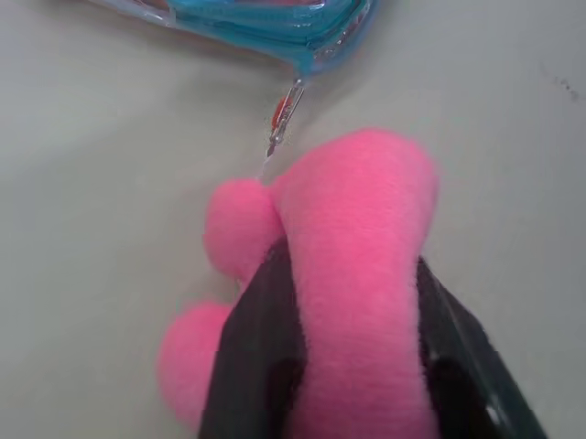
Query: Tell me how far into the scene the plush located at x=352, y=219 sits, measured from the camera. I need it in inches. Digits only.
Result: 2.5
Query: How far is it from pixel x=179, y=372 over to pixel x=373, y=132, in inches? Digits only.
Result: 2.6
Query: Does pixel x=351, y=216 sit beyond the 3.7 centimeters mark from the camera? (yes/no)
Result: yes
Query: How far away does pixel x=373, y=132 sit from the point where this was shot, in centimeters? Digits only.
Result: 7.9
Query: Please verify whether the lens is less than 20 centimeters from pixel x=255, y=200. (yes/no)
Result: yes
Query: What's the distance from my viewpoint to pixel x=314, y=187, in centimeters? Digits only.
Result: 7.2
